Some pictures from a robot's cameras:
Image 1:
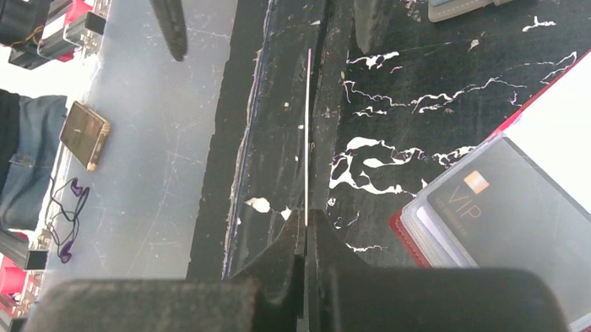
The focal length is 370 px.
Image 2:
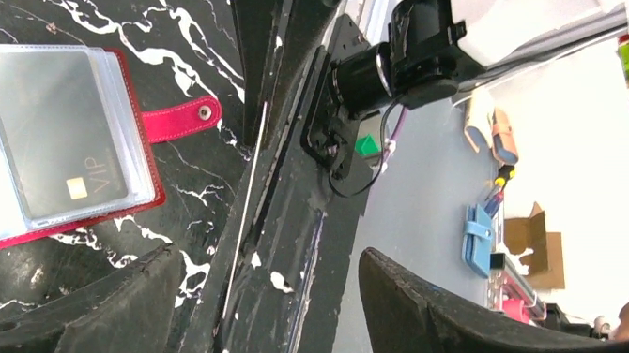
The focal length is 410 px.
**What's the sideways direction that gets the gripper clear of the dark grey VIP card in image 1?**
Left.

